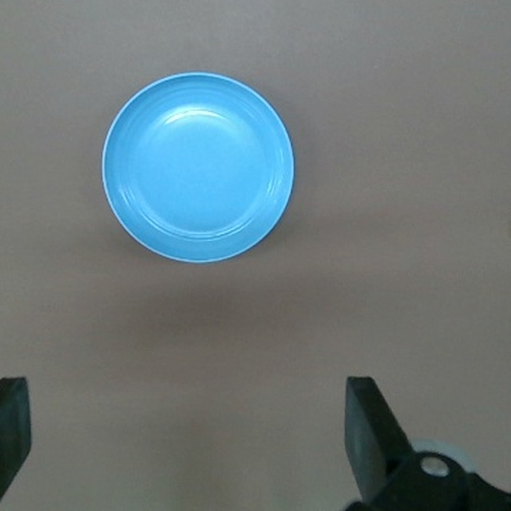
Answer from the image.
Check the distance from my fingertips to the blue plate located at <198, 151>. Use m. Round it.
That's about 0.42 m.
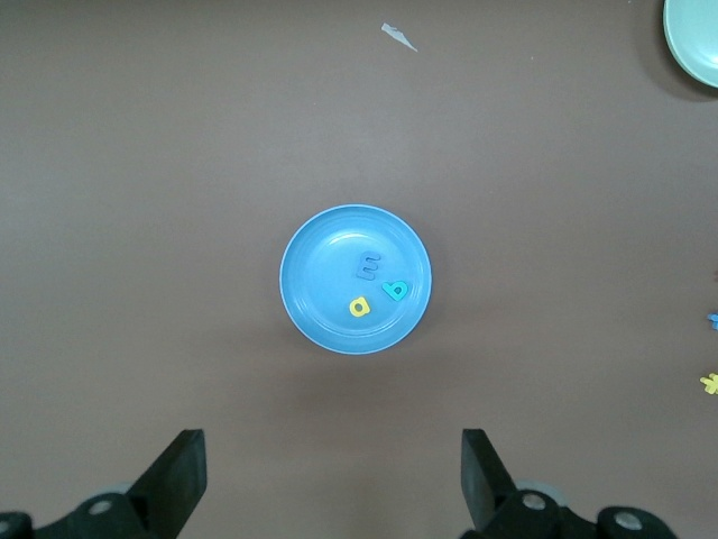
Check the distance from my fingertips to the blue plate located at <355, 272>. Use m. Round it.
That's about 0.42 m.
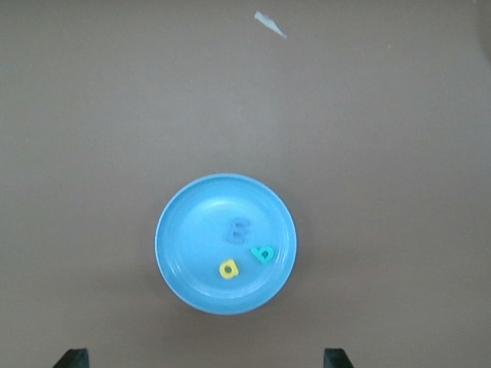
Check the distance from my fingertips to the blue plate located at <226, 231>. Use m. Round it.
That's about 0.41 m.
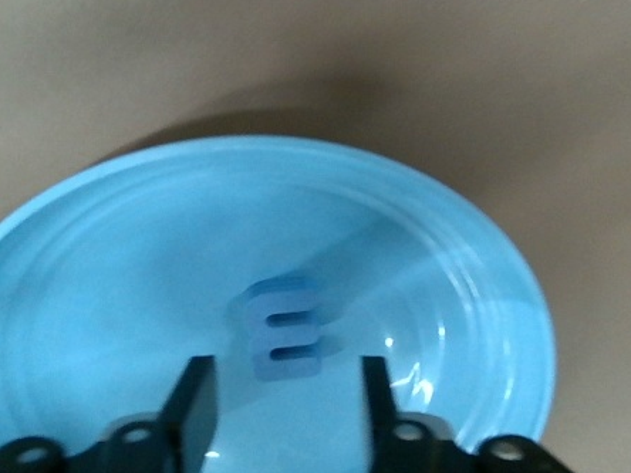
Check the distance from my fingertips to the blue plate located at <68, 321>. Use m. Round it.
That's about 0.07 m.
